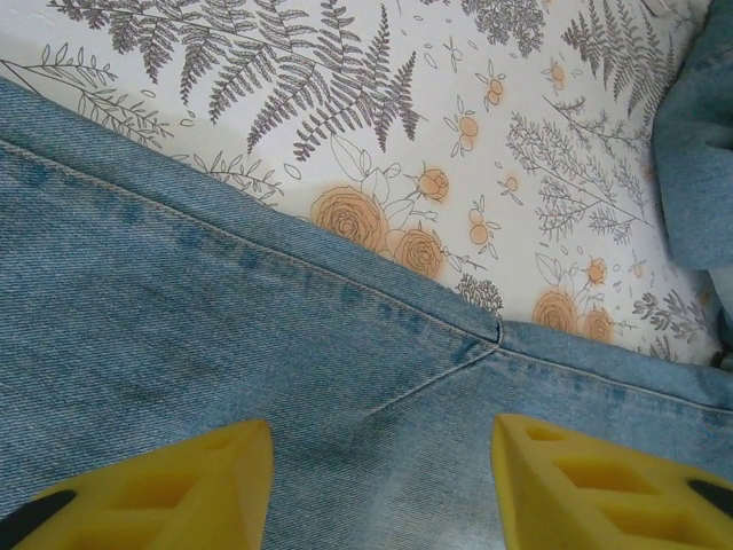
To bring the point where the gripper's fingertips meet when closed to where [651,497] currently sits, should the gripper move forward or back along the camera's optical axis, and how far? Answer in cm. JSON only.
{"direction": "back", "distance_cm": 3.4}

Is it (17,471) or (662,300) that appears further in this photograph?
(662,300)

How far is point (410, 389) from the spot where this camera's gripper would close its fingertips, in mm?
126

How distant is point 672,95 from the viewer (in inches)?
13.56

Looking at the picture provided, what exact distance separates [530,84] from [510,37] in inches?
1.22

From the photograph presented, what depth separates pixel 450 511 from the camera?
8.75 inches

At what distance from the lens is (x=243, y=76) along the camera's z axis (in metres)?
0.19

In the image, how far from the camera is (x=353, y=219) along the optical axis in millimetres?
211

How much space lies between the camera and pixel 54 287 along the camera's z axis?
152mm

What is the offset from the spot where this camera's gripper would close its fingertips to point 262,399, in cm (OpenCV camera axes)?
(-4.6, 1.6, 8.8)

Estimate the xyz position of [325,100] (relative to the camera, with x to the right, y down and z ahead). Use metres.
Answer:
(-0.021, -0.082, 0.209)

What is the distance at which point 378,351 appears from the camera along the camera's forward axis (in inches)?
8.30

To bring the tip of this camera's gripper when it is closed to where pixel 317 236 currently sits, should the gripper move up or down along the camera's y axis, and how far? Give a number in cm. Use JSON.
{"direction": "up", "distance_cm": 5.2}

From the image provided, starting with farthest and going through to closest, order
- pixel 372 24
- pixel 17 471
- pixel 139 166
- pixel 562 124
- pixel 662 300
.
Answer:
pixel 662 300 > pixel 562 124 > pixel 372 24 > pixel 139 166 > pixel 17 471

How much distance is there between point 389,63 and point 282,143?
7.7cm

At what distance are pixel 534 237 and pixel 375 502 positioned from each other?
172 millimetres

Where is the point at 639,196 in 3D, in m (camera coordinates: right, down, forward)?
(0.199, -0.059, 0.327)

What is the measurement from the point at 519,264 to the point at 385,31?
0.15 meters

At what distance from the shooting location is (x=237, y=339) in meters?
0.18

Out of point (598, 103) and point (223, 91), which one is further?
point (598, 103)

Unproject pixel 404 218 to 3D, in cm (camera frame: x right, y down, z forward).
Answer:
(1.7, -2.9, 22.5)

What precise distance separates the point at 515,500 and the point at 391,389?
133mm

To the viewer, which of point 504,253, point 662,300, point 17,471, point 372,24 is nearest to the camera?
point 17,471

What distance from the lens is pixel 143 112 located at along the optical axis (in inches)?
6.72

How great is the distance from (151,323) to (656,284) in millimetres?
337

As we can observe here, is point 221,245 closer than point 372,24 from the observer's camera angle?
Yes

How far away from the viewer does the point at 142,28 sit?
173mm
